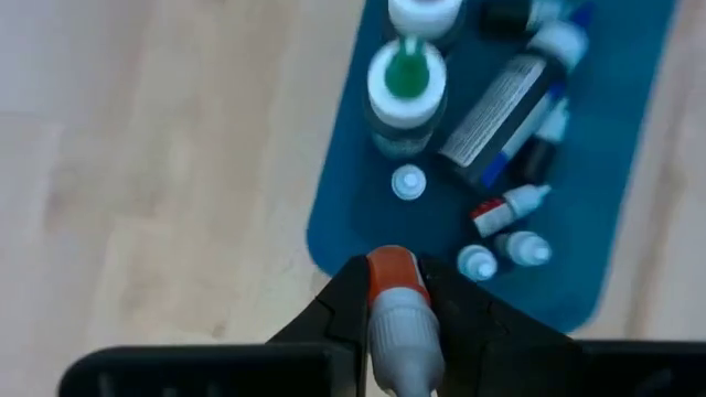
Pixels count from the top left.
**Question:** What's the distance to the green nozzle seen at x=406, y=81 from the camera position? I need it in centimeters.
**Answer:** 13.6cm.

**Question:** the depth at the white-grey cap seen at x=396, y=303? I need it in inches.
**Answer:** 2.9in.

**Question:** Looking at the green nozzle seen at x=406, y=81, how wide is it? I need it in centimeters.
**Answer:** 1.6cm.

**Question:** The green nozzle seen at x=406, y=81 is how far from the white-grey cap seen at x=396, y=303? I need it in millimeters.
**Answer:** 92mm.

